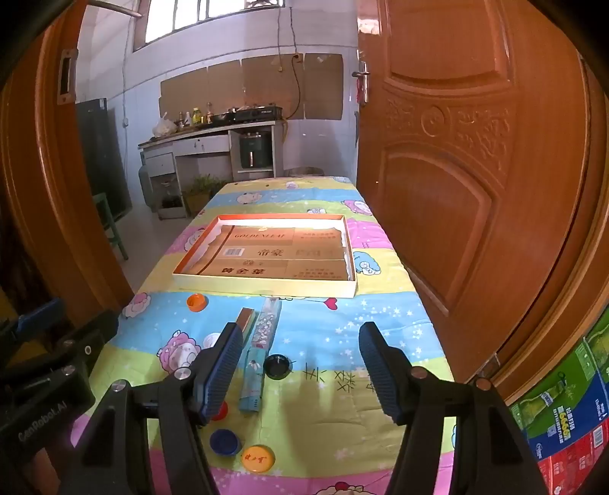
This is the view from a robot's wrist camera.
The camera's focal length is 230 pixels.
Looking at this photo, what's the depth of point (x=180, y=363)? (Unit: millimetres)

255 millimetres

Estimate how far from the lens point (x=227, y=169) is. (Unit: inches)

73.3 inches

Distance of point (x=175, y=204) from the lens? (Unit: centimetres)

187.0 centimetres

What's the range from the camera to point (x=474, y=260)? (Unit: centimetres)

47.1 centimetres

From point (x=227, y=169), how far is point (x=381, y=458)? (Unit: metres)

2.124 metres

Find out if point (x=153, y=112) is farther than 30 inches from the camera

yes

